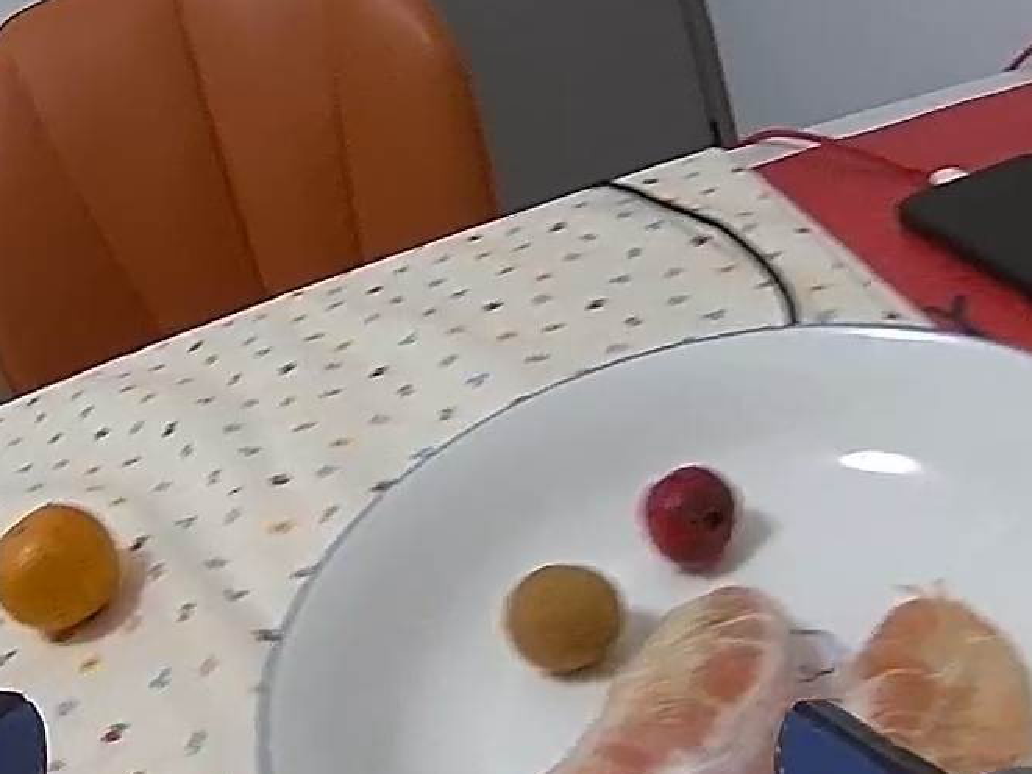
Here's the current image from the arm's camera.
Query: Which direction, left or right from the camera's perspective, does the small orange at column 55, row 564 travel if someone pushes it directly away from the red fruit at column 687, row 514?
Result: Left
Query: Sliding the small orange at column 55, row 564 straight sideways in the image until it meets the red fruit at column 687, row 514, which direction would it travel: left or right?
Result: Right
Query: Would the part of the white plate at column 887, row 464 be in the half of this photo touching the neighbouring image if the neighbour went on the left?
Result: No
